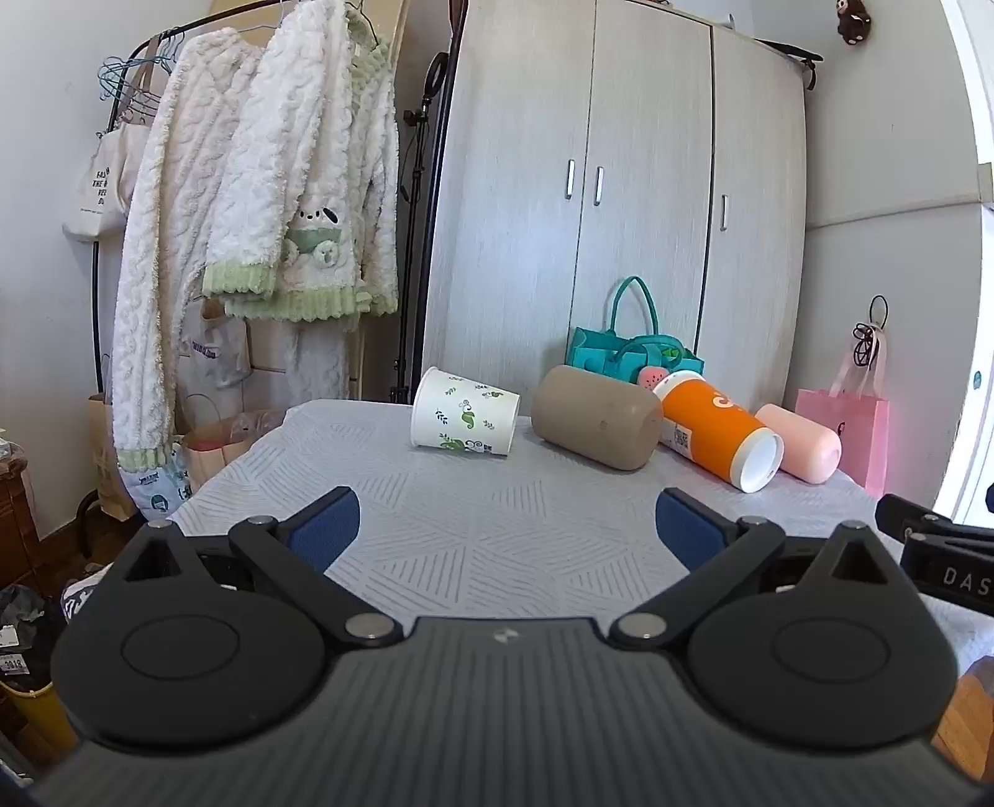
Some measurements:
Q: If this photo were turned upside down, would the orange cup at <706, 427> show up to the right or left of the white paper cup at <457, 413>?
A: left
Q: If someone said the white paper cup at <457, 413> is to the right of the orange cup at <706, 427> in this photo, would they be right?
A: no
